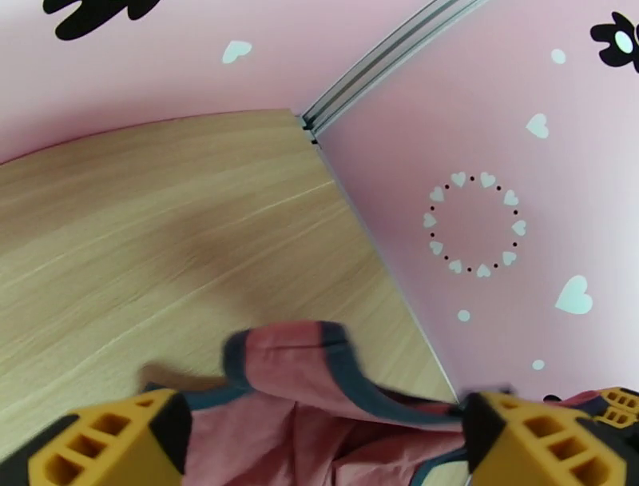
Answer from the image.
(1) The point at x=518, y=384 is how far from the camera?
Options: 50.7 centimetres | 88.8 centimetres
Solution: 50.7 centimetres
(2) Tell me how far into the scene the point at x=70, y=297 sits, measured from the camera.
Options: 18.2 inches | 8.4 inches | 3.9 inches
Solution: 8.4 inches
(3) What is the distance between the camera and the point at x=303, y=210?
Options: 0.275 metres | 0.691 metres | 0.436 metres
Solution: 0.436 metres
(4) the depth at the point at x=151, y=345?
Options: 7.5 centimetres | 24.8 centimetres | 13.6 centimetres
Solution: 24.8 centimetres
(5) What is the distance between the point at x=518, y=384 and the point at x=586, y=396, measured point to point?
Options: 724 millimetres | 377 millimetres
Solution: 377 millimetres
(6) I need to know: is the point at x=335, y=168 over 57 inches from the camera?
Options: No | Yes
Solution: No
